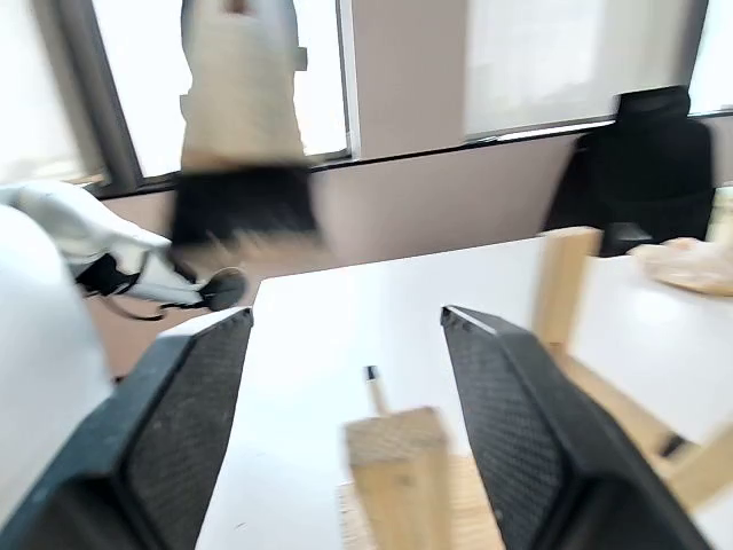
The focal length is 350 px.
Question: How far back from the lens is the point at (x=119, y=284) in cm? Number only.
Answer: 44.5

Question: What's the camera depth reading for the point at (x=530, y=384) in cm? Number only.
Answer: 6.1

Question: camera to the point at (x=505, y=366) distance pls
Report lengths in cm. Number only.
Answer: 6.7

